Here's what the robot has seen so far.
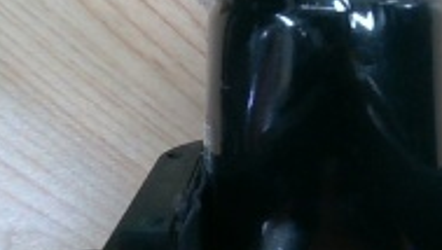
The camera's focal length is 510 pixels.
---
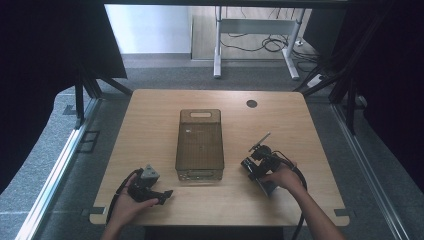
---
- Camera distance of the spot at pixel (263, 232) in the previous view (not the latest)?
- 75 millimetres
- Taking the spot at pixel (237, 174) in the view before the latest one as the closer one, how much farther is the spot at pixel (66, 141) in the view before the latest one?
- 53 millimetres
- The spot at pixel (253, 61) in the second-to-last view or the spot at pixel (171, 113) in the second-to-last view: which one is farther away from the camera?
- the spot at pixel (171, 113) in the second-to-last view
